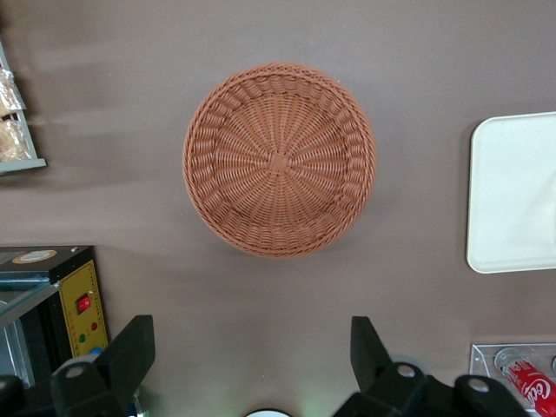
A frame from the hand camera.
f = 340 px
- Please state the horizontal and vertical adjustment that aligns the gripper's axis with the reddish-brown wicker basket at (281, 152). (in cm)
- Right by 1.5 cm / up by 8.5 cm
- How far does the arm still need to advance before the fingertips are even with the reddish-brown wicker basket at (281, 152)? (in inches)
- 15.8 in
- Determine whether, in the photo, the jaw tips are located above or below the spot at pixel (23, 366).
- Above
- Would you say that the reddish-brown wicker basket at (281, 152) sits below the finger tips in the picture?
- No
